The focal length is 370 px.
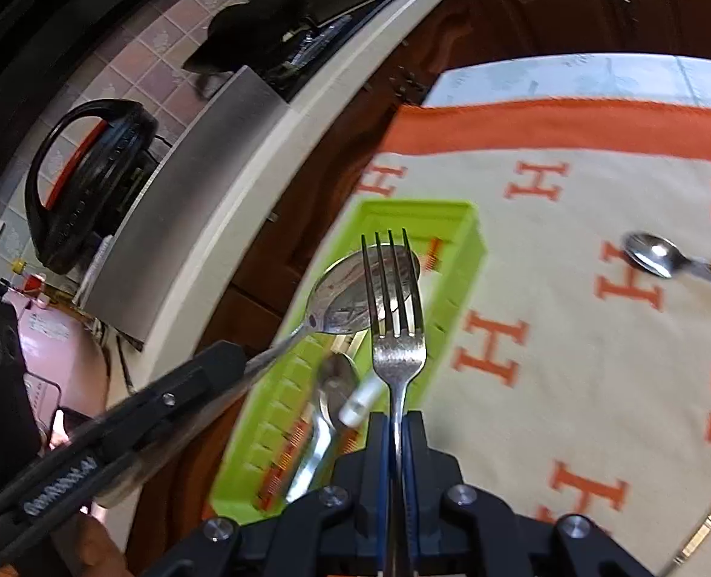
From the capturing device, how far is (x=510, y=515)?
63mm

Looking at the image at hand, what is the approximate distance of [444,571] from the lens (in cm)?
5.9

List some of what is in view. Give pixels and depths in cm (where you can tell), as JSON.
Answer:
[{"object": "gold-handled spoon", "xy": [655, 257], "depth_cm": 17.7}, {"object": "black appliance", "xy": [90, 175]}, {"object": "steel fork", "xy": [399, 356], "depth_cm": 13.2}, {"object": "tray", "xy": [452, 211], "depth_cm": 26.0}]

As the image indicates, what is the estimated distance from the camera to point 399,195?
1.202 feet

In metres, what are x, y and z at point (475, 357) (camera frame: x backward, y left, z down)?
(-0.234, -0.080, 0.046)

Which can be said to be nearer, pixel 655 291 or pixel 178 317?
pixel 655 291

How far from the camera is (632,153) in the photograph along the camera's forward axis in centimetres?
22.6

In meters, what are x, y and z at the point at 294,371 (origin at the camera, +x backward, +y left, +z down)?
(-0.297, 0.051, 0.067)

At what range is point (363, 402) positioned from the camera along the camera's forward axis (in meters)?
0.232

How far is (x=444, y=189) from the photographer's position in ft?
1.092

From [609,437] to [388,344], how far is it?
0.463 feet

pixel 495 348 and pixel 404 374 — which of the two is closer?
pixel 404 374

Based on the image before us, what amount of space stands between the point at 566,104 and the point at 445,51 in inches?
15.53

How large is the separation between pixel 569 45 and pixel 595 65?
46.2cm

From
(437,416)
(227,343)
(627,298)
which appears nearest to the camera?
(227,343)

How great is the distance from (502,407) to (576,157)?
0.216 m

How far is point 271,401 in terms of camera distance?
28.7 centimetres

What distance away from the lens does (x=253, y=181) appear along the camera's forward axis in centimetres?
38.2
